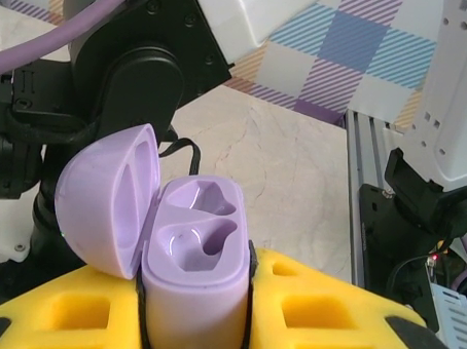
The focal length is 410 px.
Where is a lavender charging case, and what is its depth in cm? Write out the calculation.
Location: (184, 231)
Endpoints: (96, 142), (244, 331)
Apparent size = √((244 - 96)² + (331 - 142)²) = 240 px
Real size ≈ 4.5 cm
Depth = focal length · real size / apparent size = 410 · 4.5 / 240 = 7.7 cm
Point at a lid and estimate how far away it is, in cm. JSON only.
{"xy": [107, 190], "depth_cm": 6.7}
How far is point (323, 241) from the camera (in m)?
0.465
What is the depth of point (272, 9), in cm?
18.2
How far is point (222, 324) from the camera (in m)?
0.068
